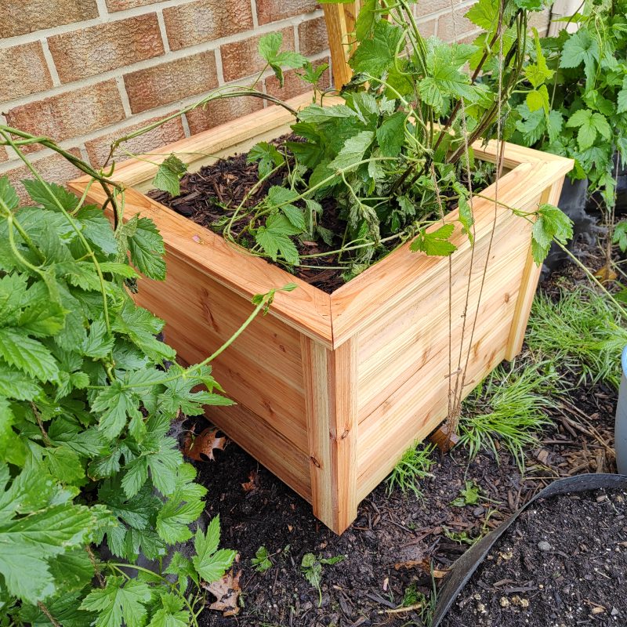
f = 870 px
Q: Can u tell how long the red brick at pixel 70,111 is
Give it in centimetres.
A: Around 19.9 cm, longest side.
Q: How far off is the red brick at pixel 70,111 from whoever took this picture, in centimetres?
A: Estimated at 151.0 cm.
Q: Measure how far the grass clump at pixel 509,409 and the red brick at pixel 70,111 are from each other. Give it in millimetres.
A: About 977 mm apart.
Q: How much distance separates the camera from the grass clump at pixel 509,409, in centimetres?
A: Approximately 168.3 cm.
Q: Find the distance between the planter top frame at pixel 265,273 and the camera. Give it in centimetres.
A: Around 128.2 cm.
